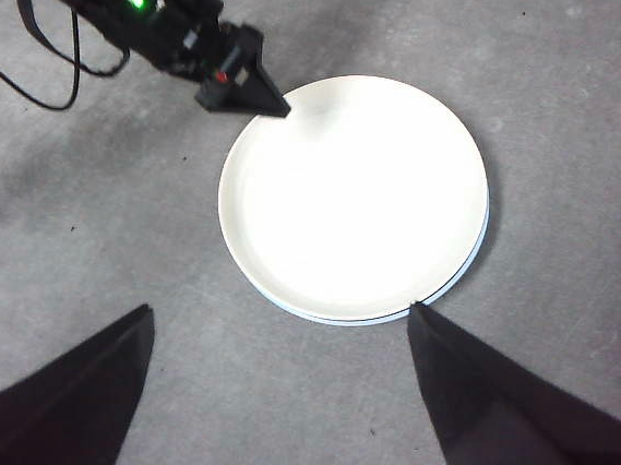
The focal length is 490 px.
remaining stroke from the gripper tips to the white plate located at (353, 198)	27.4 cm.
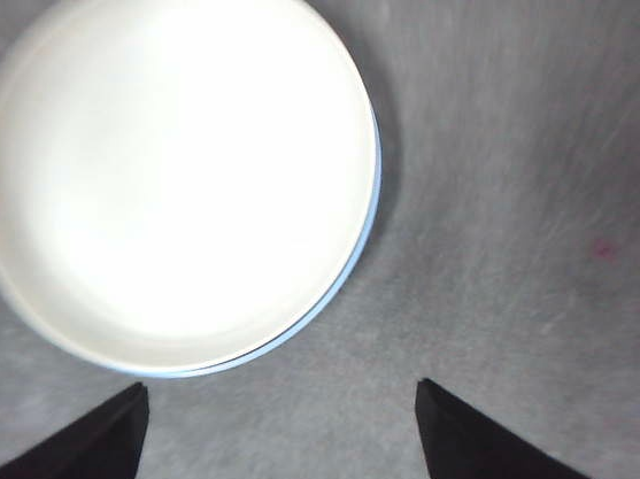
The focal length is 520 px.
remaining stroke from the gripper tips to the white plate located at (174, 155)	18.8 cm.
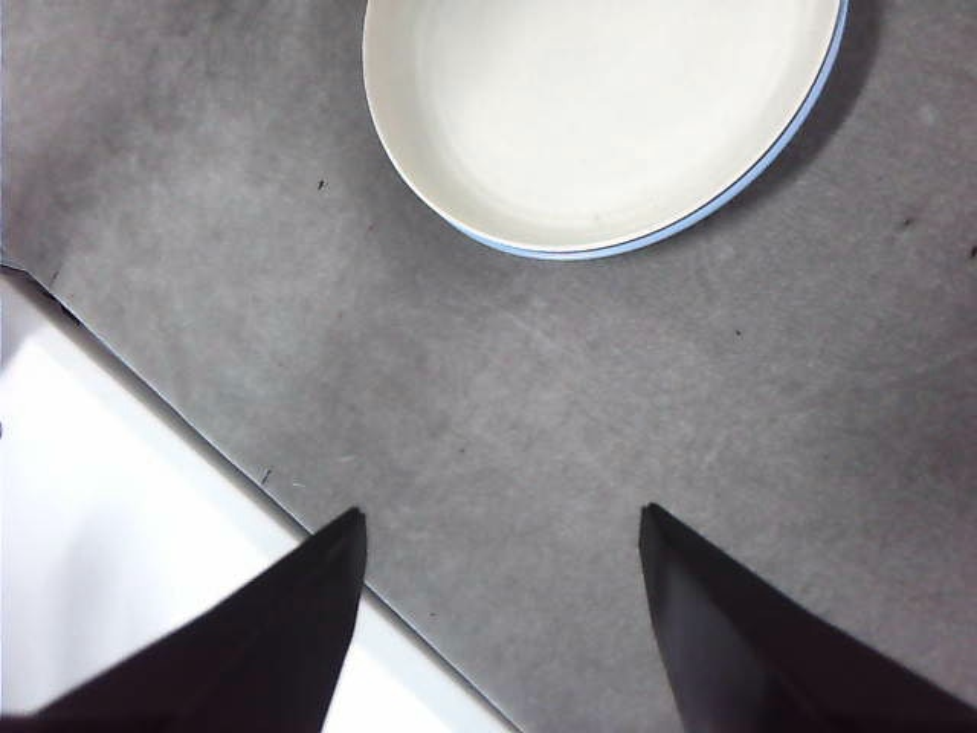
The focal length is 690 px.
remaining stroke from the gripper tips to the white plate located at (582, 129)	22.5 cm.
